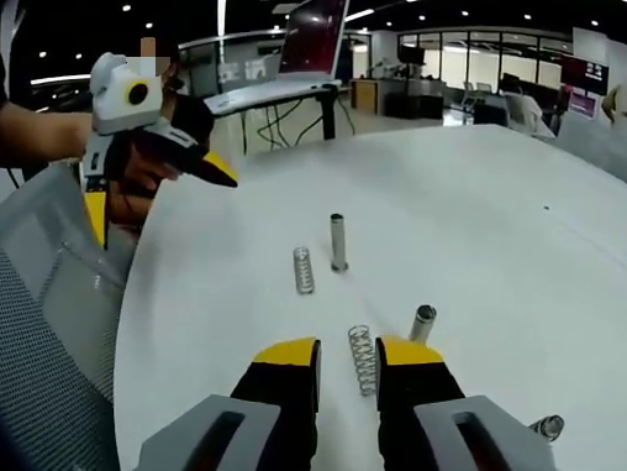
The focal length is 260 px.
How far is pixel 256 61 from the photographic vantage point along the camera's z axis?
451.6cm

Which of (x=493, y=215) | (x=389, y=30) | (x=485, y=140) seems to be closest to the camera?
(x=493, y=215)

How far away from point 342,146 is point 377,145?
0.268 feet

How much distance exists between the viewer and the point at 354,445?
0.12 metres

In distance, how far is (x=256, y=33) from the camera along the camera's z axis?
4.22m

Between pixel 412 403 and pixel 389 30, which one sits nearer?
pixel 412 403

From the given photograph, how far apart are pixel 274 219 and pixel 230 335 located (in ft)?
0.57

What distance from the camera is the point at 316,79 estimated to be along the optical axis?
0.49 meters

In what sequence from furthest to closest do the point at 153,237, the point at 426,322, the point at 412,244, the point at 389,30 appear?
the point at 389,30 > the point at 153,237 > the point at 412,244 > the point at 426,322

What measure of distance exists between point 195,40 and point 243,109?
5838 mm

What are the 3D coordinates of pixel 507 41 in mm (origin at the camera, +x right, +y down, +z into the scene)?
(3856, -3966, 3074)

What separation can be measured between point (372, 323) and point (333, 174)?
0.989 ft

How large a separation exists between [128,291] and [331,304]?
227mm

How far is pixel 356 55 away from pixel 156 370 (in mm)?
6259

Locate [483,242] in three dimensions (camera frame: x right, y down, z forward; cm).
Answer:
(19.0, 1.0, 25.1)

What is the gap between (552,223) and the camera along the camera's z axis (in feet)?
0.85

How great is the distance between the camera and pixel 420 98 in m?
4.17

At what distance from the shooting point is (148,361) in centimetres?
16.8

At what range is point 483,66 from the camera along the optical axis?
3.79m

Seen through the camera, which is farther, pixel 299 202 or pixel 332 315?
pixel 299 202

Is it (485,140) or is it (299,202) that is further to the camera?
(485,140)

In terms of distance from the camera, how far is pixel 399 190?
0.37 meters

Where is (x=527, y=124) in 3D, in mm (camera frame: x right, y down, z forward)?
(1920, -1004, 1620)
